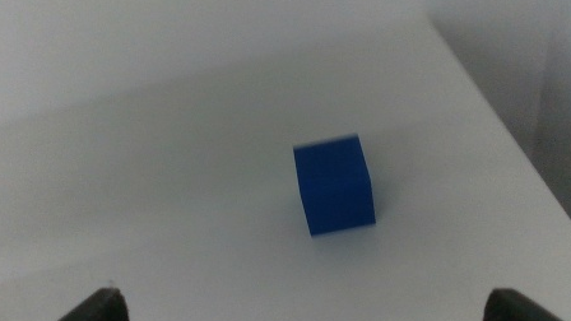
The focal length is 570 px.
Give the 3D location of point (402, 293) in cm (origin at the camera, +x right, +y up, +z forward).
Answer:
(7.6, -8.7, 37.7)

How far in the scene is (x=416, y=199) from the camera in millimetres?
430

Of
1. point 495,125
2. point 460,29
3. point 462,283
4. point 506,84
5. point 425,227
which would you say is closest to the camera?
point 462,283

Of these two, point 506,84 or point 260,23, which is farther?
point 506,84

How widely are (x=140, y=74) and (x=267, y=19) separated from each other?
5.64 inches

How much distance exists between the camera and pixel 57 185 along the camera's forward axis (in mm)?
520

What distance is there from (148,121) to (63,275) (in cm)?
18.2

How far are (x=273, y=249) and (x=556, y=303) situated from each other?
18.7cm

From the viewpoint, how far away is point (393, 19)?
61.2 centimetres

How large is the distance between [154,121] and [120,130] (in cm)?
3.5

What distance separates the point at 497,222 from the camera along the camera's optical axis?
1.322 ft

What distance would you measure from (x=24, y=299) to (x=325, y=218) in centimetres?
23.8

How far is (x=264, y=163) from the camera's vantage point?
48.8 centimetres

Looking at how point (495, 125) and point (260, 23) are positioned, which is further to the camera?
point (260, 23)

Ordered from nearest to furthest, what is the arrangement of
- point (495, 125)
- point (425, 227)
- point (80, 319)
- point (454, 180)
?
point (80, 319)
point (425, 227)
point (454, 180)
point (495, 125)

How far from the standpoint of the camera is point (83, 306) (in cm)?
10.4

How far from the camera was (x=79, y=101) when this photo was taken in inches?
23.99

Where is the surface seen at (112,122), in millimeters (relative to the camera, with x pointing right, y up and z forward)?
(-173, 38, 574)

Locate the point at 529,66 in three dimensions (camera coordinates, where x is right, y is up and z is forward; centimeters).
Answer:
(28.3, 10.9, 68.9)

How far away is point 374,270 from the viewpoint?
15.47 inches

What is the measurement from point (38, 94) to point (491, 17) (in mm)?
486

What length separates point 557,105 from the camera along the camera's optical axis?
0.668 meters

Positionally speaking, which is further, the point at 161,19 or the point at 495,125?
the point at 161,19
